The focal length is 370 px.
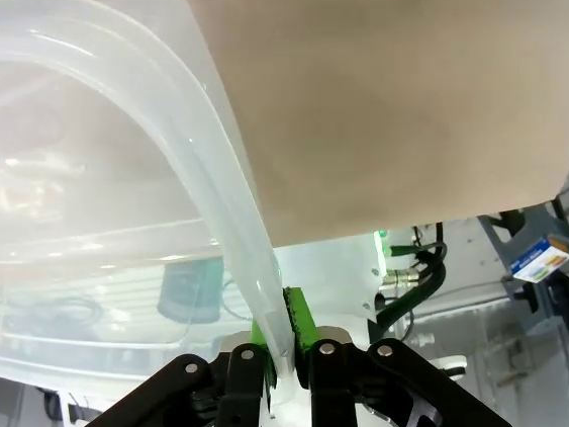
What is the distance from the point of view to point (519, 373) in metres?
2.024

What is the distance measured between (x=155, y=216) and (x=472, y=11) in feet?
0.651

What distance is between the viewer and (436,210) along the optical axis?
22.5 cm

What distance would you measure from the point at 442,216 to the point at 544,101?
0.102m

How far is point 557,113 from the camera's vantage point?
0.162m

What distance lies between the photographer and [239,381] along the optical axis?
3.65 inches

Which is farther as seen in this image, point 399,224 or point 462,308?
point 462,308

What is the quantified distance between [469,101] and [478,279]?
228.8cm

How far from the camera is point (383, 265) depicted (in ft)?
1.237

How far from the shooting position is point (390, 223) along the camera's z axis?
233 mm

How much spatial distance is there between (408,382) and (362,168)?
12.8 cm

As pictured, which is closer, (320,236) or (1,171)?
(1,171)

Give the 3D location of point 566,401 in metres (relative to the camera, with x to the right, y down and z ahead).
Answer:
(1.989, 1.276, 1.760)

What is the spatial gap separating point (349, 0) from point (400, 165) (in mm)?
97

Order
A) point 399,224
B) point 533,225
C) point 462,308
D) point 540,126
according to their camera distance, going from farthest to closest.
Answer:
point 462,308, point 533,225, point 399,224, point 540,126

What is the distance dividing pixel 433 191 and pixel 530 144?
69 millimetres

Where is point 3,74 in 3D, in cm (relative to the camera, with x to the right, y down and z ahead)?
(-13.4, -6.9, 13.0)

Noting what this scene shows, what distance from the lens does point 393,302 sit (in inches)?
15.67

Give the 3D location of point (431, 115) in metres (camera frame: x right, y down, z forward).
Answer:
(0.073, -0.049, 0.169)

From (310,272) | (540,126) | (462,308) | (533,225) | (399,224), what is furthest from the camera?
(462,308)

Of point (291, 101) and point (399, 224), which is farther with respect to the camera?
point (399, 224)

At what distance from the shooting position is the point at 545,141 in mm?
178

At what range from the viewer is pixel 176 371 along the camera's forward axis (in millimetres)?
98
